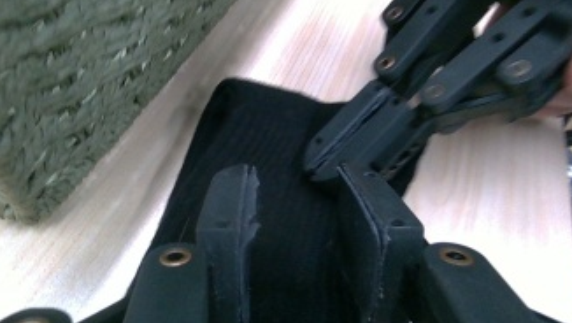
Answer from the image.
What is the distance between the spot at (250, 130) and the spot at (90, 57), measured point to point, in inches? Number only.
2.4
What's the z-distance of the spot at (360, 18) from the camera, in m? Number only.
0.233
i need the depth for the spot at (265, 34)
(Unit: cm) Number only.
19.8
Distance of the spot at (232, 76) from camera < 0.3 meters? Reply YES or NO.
YES
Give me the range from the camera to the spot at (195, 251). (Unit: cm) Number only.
6.6
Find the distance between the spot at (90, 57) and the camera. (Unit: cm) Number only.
10.2
